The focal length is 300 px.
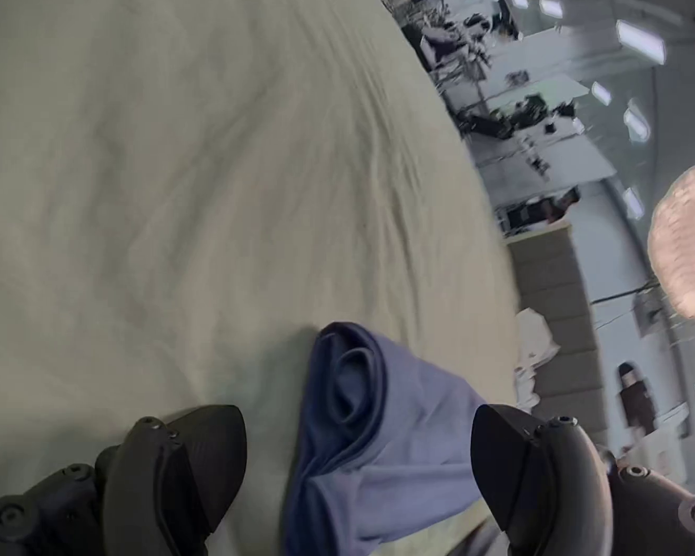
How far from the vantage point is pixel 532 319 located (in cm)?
99.4

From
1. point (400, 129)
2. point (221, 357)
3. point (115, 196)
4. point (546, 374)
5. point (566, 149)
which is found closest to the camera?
point (115, 196)

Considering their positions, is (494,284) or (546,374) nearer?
(494,284)

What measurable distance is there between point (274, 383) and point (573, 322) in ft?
4.378

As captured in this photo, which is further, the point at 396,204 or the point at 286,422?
the point at 396,204

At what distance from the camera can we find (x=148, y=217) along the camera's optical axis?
3.55 inches

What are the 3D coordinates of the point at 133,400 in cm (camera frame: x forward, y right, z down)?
(7.3, -6.7, 3.8)

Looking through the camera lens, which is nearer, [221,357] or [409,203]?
[221,357]

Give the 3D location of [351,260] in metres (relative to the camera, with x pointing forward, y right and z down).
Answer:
(0.188, 0.003, -0.011)

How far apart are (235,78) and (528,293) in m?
1.420

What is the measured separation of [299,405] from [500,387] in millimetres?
504

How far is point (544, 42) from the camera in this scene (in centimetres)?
355.8

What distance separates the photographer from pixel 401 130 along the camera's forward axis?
35.5cm

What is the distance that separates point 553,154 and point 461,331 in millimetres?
3588

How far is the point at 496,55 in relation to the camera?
13.253 feet

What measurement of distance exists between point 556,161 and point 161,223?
146.40 inches

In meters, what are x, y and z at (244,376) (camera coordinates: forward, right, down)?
(0.109, -0.041, 0.039)

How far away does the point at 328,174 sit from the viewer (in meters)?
0.190

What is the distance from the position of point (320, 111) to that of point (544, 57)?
6.543 m

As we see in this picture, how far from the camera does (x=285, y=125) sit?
0.164 meters

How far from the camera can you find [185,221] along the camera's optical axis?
4.05 inches

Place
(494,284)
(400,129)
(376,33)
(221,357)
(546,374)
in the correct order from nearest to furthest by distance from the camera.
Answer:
(221,357), (400,129), (376,33), (494,284), (546,374)

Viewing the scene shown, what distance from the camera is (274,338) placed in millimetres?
126
